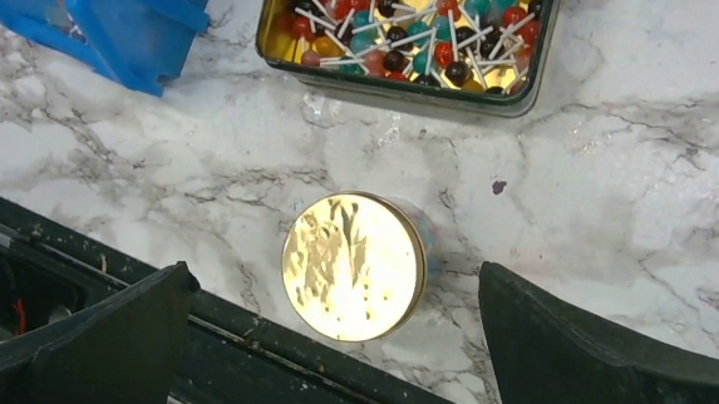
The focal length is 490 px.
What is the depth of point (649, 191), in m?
0.275
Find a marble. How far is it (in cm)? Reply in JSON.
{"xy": [607, 196], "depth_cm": 28.3}
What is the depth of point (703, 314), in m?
0.265
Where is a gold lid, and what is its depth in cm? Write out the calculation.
Position in the image: (354, 271)
Opposite edges: (301, 215), (403, 317)
Apparent size = √((403 - 301)² + (317 - 215)²) = 144 px
True size ≈ 8.0 cm
Distance from the camera = focal length × true size / apparent size = 490 × 8.0 / 144 = 27.2 cm
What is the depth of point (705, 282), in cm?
26.5
